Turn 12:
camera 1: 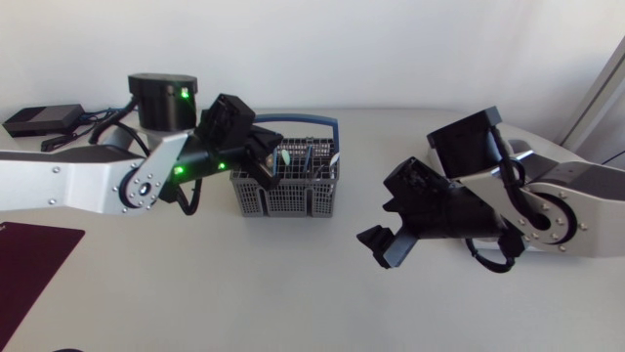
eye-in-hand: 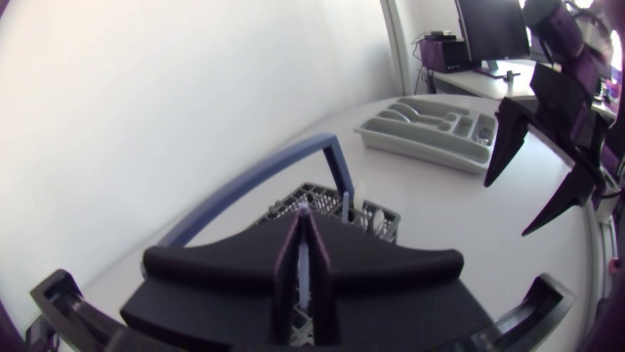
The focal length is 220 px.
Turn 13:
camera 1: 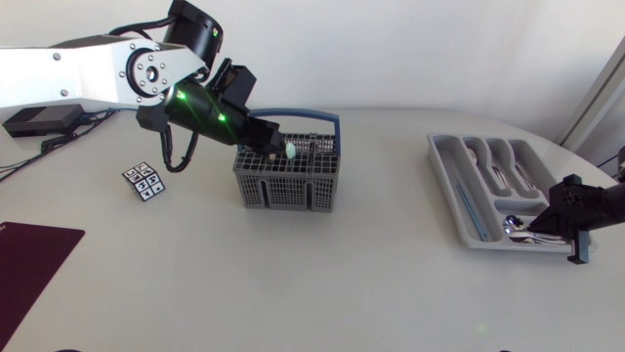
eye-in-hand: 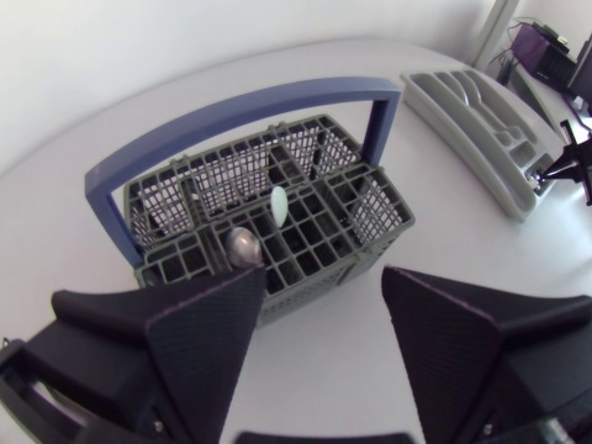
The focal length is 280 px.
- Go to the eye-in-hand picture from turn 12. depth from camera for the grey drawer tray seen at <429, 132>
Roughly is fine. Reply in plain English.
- The range from the camera to the grey drawer tray seen at <429, 132> is 19 in.
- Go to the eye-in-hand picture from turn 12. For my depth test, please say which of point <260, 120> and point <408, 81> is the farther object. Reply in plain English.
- As for point <260, 120> and point <408, 81>, the farther away is point <408, 81>.
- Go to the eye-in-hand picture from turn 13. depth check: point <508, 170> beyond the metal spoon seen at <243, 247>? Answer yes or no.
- yes
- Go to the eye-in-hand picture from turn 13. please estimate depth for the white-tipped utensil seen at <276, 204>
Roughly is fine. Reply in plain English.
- The camera is separated from the white-tipped utensil seen at <276, 204> by 7 in.
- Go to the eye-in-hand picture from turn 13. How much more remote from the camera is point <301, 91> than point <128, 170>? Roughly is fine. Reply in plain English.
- The front-to-back separation from point <128, 170> back to point <301, 91> is 1 in.
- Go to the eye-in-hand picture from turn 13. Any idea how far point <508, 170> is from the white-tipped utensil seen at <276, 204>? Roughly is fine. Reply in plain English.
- The distance separating point <508, 170> and the white-tipped utensil seen at <276, 204> is roughly 18 in.
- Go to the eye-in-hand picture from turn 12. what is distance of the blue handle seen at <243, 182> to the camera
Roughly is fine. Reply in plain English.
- The blue handle seen at <243, 182> has a depth from the camera of 6 in.
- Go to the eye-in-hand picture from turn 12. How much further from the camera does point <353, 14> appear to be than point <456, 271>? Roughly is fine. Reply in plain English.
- The depth of point <353, 14> exceeds that of point <456, 271> by 34 in.
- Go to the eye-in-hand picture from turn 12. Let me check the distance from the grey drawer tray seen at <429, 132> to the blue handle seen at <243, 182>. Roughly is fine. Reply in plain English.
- The 3D distance between the grey drawer tray seen at <429, 132> and the blue handle seen at <243, 182> comes to 19 in.
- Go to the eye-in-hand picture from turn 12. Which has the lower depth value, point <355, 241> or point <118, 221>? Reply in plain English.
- Depth-wise, of point <355, 241> and point <118, 221>, the nearer is point <355, 241>.
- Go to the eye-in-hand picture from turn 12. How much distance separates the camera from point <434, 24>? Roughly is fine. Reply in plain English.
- The range from the camera to point <434, 24> is 60 in.
